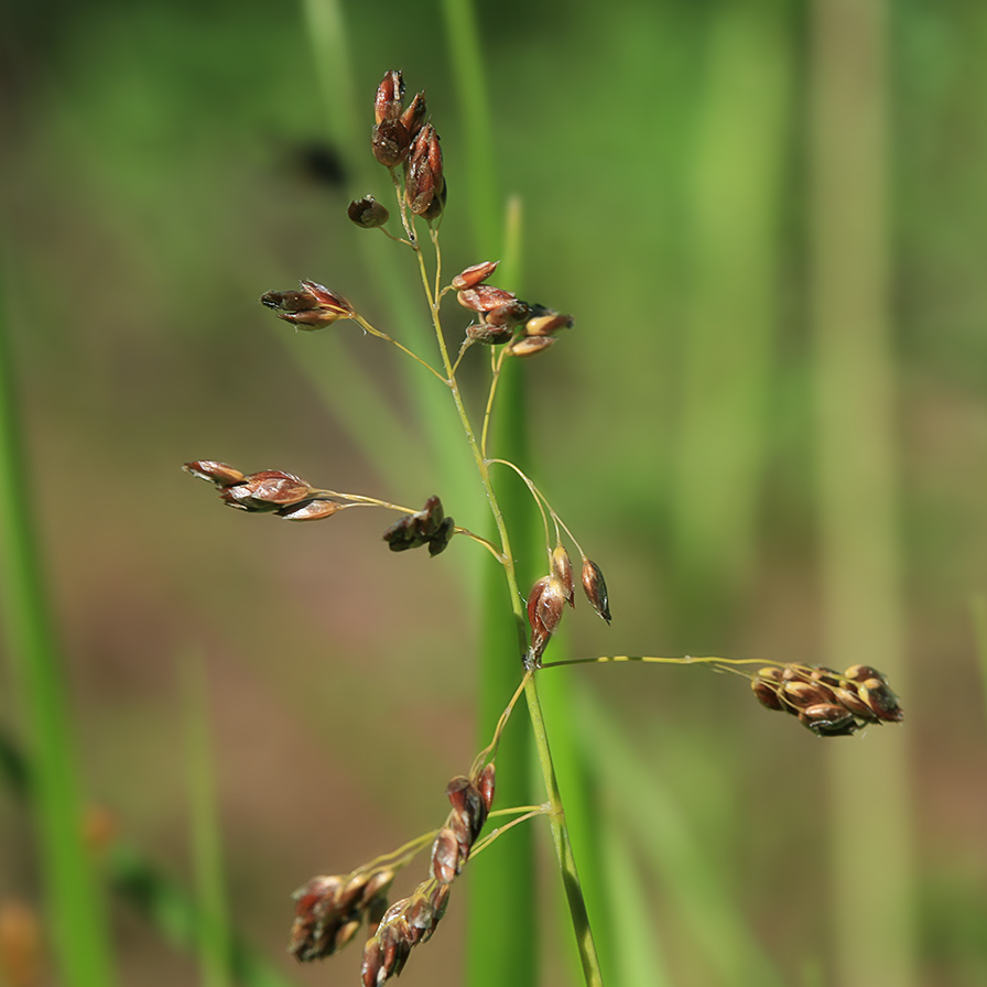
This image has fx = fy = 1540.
[request] Checking: how far is the green grass blade at (518, 777) from my camera right now?
[reply] ~16.8 cm
[request] Which is closer: the green stem at (548, 782), the surface at (500, 866)?
[reply] The green stem at (548, 782)
[request] From the viewpoint of this shot, is the brown spikelet at (433, 890) under 6 cm away? Reply YES or NO.
[reply] NO
